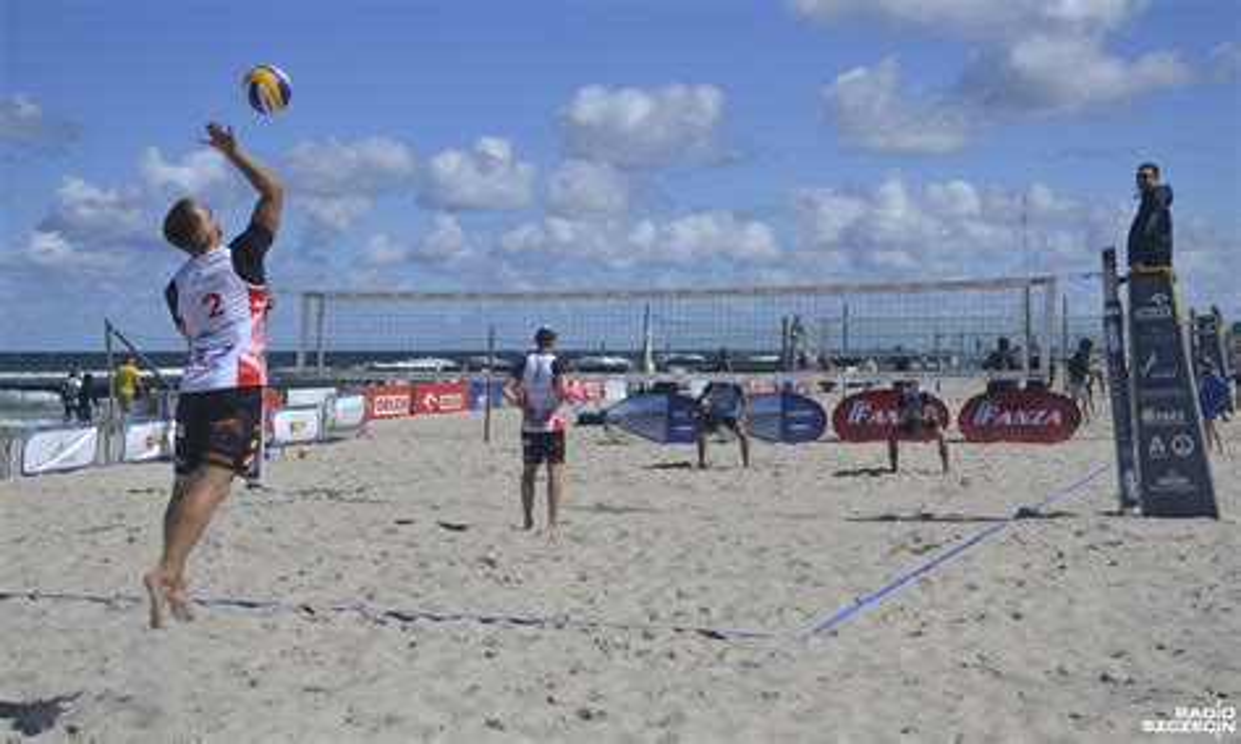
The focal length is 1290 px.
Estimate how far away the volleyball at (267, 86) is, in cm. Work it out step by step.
Opposite edges: (242, 89), (293, 89)
True span ≈ 20.9 cm
Span in pixels = 293 - 242 = 51 px
Distance from the camera = focal length × true span / span in pixels = 1290 × 20.9 / 51 = 528.6 cm
